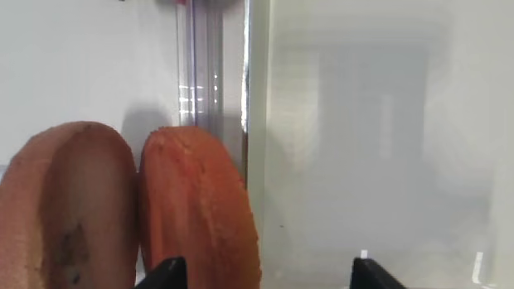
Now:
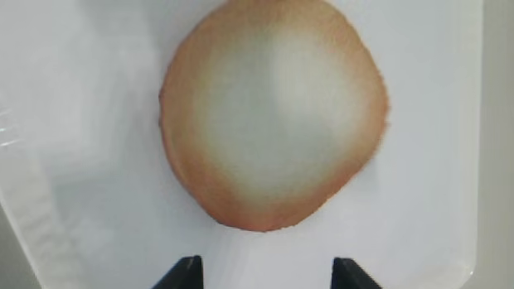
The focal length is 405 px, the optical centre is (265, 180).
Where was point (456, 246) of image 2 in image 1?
out of view
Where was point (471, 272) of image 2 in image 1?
out of view
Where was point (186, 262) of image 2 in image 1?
on the gripper
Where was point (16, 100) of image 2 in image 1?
out of view
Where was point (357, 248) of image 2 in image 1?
out of view
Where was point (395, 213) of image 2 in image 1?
out of view
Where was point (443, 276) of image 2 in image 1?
out of view
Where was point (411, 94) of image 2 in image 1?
out of view
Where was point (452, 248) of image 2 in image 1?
out of view
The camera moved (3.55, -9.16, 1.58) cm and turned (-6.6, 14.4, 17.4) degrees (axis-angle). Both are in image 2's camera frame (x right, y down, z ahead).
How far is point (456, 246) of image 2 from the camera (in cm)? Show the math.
Same point in image 1: out of view, so can't triangulate
Depth by eye ≈ 24.2 cm
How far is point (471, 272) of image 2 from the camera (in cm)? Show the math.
Same point in image 1: out of view, so can't triangulate
Depth by eye ≈ 25.1 cm
